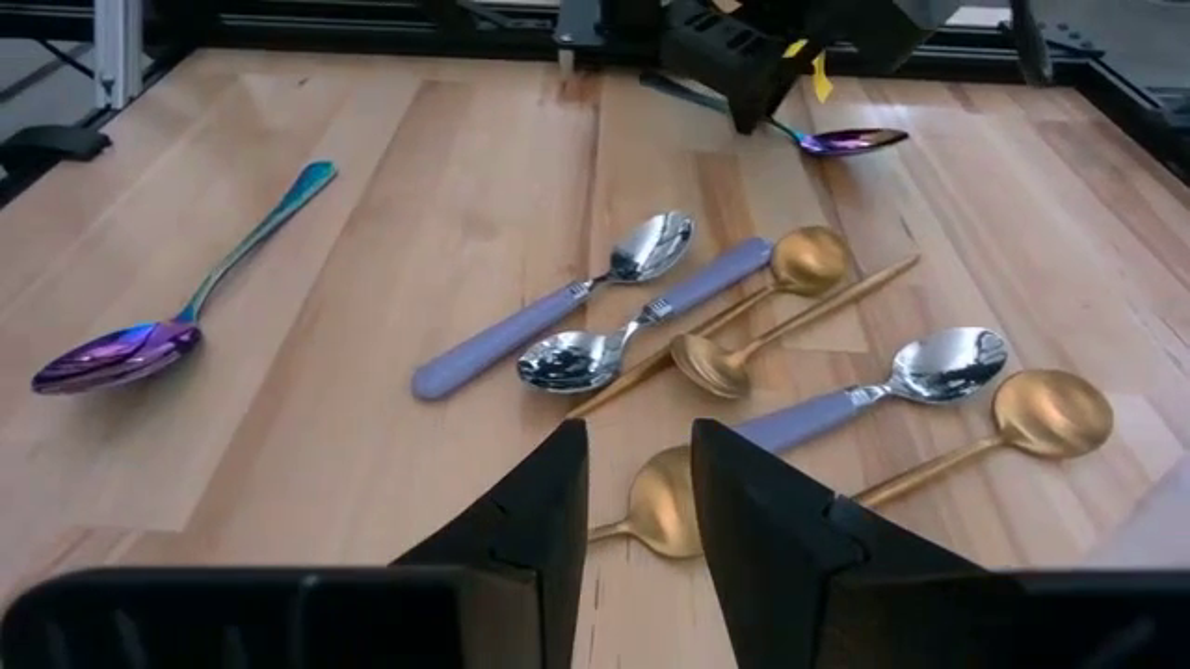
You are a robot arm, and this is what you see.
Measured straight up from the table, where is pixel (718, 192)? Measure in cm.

0.0 cm

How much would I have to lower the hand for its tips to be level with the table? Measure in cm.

11.2 cm

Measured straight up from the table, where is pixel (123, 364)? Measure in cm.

2.0 cm

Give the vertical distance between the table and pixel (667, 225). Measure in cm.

1.7 cm

